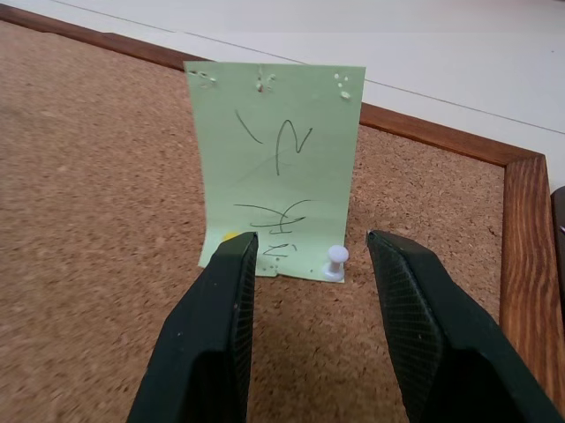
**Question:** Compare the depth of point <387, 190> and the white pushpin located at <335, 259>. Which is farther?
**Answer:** Out of point <387, 190> and the white pushpin located at <335, 259>, the one further from the camera is point <387, 190>.

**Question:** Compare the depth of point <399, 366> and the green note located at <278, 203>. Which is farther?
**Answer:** Out of point <399, 366> and the green note located at <278, 203>, the one further from the camera is the green note located at <278, 203>.

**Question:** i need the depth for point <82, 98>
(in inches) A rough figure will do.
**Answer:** In this image, the depth of point <82, 98> is roughly 7 in.

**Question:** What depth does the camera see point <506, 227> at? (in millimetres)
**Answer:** In this image, the depth of point <506, 227> is roughly 140 mm.

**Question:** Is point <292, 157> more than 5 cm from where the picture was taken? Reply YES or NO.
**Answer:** YES

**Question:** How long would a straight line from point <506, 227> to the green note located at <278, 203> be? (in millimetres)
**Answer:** Measured in 3D, the distance from point <506, 227> to the green note located at <278, 203> is 95 mm.

